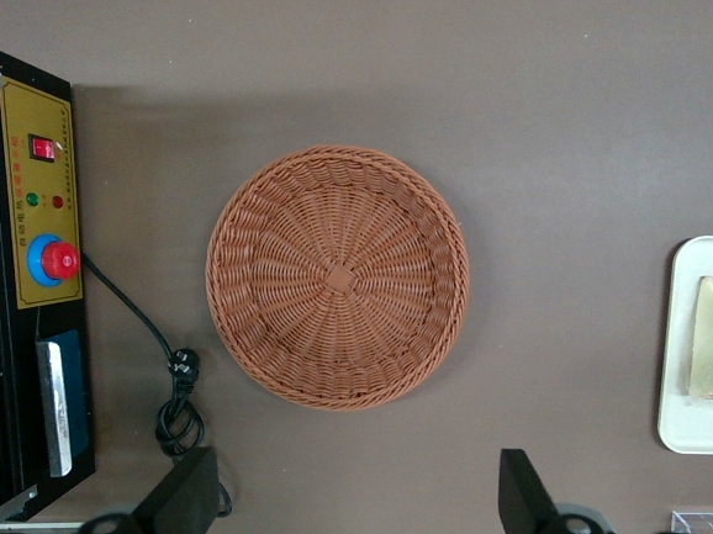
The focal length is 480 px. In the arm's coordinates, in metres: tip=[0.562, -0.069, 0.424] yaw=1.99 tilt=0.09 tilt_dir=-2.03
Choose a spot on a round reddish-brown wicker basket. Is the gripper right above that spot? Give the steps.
Round reddish-brown wicker basket: pixel (338, 264)
Where the gripper would land: (404, 311)
Offset right in the image ≈ -0.077 m
Offset up in the image ≈ 0.057 m
Image right, in the arm's axes = (cos(yaw), sin(yaw)) = (cos(1.99), sin(1.99)) = (-0.407, 0.913)
Image up, in the arm's axes = (-sin(yaw), cos(yaw)) = (-0.913, -0.407)
Move = offset right * image right + offset up * image up = -0.077 * (-0.407, 0.913) + 0.057 * (-0.913, -0.407) = (-0.021, -0.093) m
Target = tip + move = (0.562, -0.069) + (-0.021, -0.093) = (0.541, -0.162) m
Length of the move = sqrt((-0.021)^2 + (-0.093)^2) = 0.095 m
Lined up (within 0.02 m)? 0.095 >= 0.02, so no
